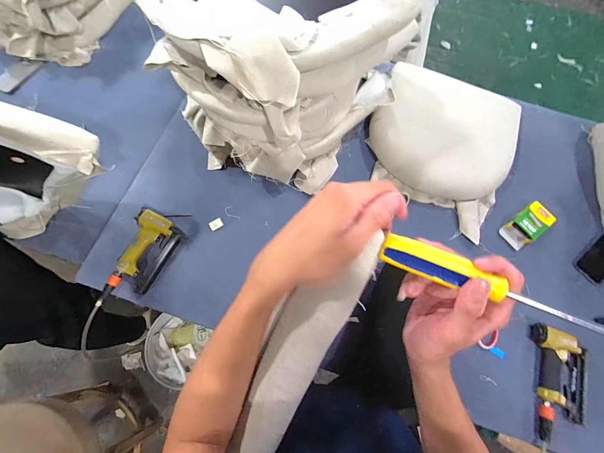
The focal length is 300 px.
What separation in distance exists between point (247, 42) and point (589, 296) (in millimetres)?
1027

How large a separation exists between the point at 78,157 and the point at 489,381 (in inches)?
40.37

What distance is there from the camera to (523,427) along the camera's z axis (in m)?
0.690

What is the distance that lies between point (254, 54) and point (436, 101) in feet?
2.326

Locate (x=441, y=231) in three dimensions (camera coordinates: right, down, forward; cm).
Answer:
(40.3, 1.3, 85.9)

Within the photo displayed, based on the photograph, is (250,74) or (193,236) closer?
(250,74)

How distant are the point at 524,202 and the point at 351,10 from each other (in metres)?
0.770

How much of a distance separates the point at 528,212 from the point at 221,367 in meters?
0.957

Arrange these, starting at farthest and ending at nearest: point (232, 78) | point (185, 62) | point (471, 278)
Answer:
point (185, 62), point (232, 78), point (471, 278)

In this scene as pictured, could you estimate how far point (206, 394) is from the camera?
30.0 cm

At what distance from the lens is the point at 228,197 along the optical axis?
87.7cm

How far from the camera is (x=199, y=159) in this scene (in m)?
0.924

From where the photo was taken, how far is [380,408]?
2.356 feet

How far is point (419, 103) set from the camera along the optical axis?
96.8 cm

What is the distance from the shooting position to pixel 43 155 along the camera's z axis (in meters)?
0.555

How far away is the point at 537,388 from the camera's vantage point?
699 mm

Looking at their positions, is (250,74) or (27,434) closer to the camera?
(250,74)

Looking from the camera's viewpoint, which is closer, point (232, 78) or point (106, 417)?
point (232, 78)

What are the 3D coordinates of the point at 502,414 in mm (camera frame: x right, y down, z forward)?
(468, 438, 697)

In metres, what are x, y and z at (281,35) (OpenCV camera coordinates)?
(-0.033, -0.309, 0.482)

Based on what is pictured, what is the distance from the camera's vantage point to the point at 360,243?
9.71 inches

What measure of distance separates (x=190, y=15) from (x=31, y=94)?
2.754 ft

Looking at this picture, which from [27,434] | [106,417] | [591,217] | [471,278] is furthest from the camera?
[106,417]
